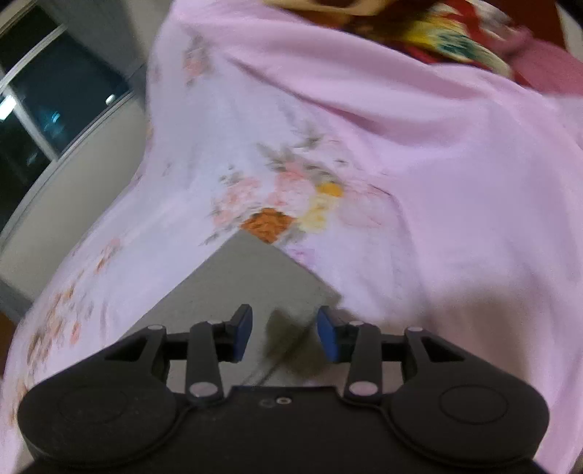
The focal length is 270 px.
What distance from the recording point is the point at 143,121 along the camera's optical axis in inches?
62.05

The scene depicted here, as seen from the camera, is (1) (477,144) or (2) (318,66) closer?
(1) (477,144)

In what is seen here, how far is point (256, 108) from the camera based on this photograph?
0.306 m

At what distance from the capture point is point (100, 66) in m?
1.250

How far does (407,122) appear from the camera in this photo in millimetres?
226

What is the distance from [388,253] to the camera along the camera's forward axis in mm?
197

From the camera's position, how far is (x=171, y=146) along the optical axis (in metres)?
0.528

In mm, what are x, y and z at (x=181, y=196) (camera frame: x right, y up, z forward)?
(-197, 101, 475)

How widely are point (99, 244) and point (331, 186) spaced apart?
70.3 centimetres

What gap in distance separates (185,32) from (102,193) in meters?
1.694

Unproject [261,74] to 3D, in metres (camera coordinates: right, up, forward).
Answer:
(-0.029, 0.204, 0.268)

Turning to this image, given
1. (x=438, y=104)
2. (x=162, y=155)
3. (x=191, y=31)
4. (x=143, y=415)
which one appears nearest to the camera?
(x=143, y=415)

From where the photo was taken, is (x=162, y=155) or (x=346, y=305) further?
(x=162, y=155)

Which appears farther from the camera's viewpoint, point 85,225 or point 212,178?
point 85,225

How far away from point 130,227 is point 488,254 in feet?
2.060

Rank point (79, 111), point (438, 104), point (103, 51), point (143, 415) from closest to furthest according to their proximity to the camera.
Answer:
point (143, 415) < point (438, 104) < point (103, 51) < point (79, 111)

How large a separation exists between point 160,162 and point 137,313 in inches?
17.84

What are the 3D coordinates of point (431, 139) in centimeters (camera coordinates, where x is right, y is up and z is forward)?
(14.5, 11.1, 22.7)

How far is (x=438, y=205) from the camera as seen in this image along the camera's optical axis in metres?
0.191

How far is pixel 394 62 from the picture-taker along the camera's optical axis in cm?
20.3

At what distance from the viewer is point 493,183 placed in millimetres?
174

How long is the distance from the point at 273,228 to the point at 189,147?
0.279m

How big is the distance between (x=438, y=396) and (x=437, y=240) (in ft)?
0.479
